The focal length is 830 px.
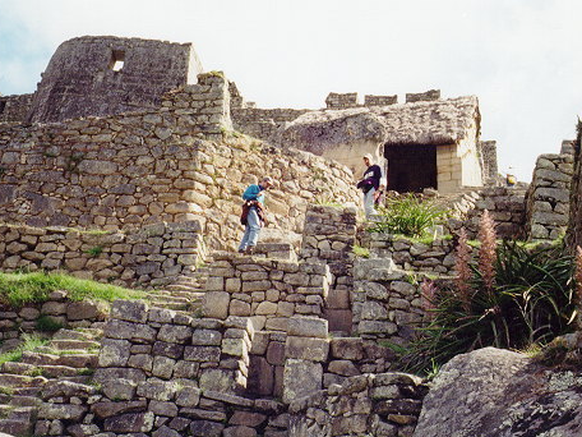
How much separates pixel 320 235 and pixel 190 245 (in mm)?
2165

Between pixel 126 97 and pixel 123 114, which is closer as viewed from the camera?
pixel 123 114

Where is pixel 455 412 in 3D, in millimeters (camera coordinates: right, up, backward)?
(1020, -1202, -5135)

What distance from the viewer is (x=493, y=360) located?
17.5 feet

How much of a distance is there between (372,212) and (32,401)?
7653mm

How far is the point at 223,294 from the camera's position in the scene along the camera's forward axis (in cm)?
1083

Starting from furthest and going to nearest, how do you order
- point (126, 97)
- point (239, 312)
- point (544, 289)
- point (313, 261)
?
point (126, 97) → point (313, 261) → point (239, 312) → point (544, 289)

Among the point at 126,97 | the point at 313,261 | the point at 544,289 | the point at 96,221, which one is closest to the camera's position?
the point at 544,289

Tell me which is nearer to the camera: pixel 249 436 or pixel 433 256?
pixel 249 436

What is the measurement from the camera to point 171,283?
41.8 ft

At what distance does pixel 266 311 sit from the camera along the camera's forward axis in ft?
35.9

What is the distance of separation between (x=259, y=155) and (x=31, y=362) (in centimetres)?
832

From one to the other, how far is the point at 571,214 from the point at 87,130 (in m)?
11.0

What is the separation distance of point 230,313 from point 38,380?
2.57 meters

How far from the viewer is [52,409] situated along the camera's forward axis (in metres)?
7.96

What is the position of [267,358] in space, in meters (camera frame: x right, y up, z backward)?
(-0.25, -1.47, -8.72)

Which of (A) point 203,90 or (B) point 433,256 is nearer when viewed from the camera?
(B) point 433,256

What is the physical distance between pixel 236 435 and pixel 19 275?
5.99 meters

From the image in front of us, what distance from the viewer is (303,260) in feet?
43.8

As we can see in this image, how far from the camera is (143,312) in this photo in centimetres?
883

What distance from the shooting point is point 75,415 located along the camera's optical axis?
794 centimetres

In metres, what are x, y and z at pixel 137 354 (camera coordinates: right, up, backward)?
(-1.59, -1.41, -8.66)

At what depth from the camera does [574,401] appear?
443 centimetres
